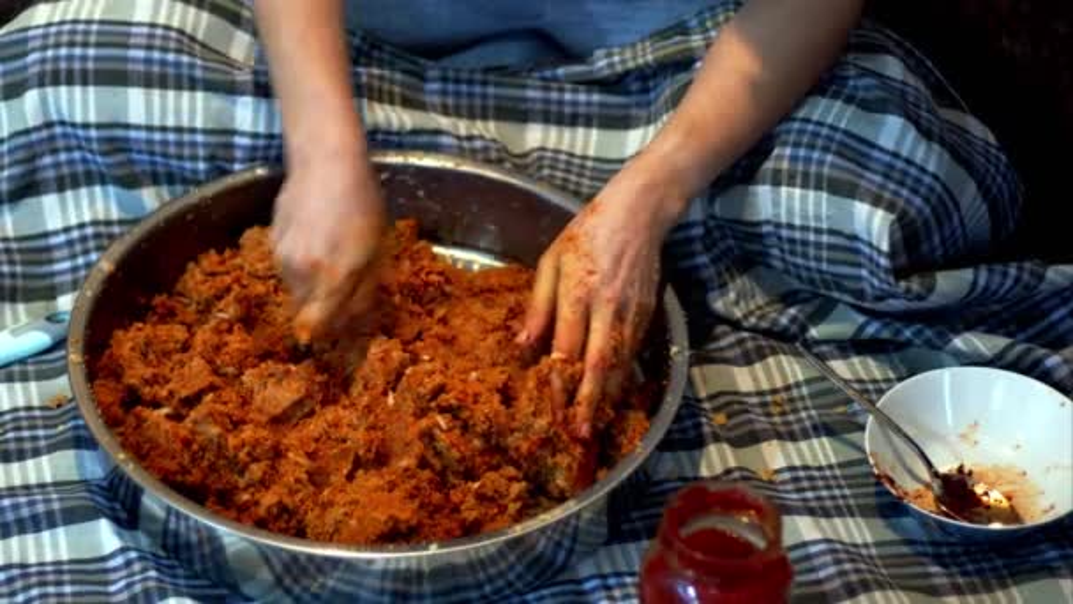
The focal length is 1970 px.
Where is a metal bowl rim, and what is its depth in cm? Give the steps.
Pixel: (353, 550)
Opposite edges: (67, 348), (676, 412)
Span in the image = √((676 − 67)² + (412 − 348)²) = 612 px
True span ≈ 36.9 cm
Distance = focal length × true span ÷ span in the image = 1970 × 36.9 ÷ 612 = 118.8 cm
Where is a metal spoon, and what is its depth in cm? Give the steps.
Pixel: (937, 479)
Opposite edges: (798, 347), (1008, 516)
Span in the image = √((1008 − 798)² + (516 − 347)²) = 270 px
True span ≈ 17.1 cm
Distance = focal length × true span ÷ span in the image = 1970 × 17.1 ÷ 270 = 124.8 cm
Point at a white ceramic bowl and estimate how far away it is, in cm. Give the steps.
Pixel: (982, 440)
Opposite edges: (869, 419), (1072, 463)
Span in the image = √((1072 − 869)² + (463 − 419)²) = 208 px
True span ≈ 13.6 cm
Distance = focal length × true span ÷ span in the image = 1970 × 13.6 ÷ 208 = 128.8 cm
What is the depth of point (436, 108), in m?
1.415
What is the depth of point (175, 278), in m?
1.312
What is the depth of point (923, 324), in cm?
135.4
